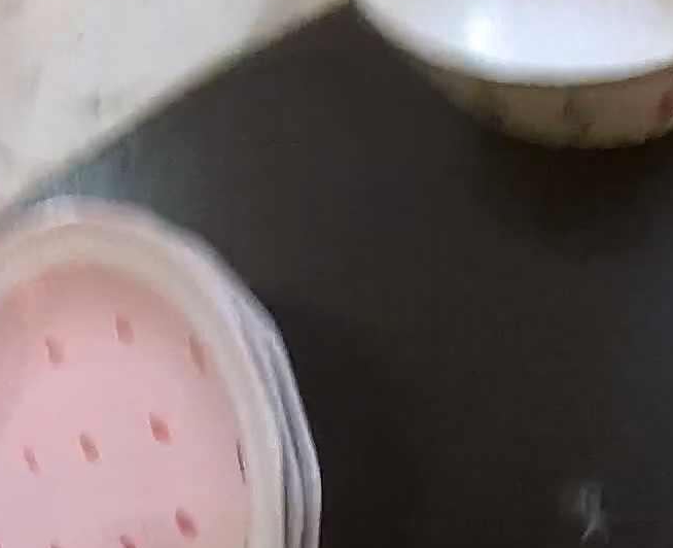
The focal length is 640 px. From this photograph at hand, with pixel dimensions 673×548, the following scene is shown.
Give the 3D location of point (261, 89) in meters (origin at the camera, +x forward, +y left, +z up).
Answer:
(0.236, 0.027, 0.072)

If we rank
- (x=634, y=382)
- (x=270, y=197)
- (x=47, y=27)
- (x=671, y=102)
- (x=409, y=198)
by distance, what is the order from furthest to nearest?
(x=47, y=27) > (x=270, y=197) > (x=409, y=198) > (x=634, y=382) > (x=671, y=102)

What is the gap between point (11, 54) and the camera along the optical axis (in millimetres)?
337

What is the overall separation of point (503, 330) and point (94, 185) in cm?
18.6

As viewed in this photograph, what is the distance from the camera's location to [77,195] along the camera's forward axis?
0.268 metres

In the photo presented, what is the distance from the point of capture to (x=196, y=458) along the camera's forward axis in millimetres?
164

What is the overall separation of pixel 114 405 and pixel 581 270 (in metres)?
0.141

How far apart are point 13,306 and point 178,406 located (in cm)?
7.9

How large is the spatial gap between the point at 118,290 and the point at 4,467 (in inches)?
3.71

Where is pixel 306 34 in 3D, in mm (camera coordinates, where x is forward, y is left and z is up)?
(235, 10, 94)

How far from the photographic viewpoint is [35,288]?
0.640 feet

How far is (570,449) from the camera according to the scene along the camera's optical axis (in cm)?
15.3

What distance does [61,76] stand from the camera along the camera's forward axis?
30.6cm

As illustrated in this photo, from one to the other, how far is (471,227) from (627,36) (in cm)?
7.8

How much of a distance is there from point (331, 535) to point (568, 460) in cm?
7.2

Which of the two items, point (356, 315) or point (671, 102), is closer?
point (671, 102)

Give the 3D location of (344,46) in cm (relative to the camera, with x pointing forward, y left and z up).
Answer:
(22.5, -0.4, 8.5)

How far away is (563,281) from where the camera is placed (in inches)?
6.59

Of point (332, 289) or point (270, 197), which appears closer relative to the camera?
point (332, 289)

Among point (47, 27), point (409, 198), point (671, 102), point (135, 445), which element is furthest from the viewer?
point (47, 27)

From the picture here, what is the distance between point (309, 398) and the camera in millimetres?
191

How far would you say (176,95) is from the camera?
0.846 feet
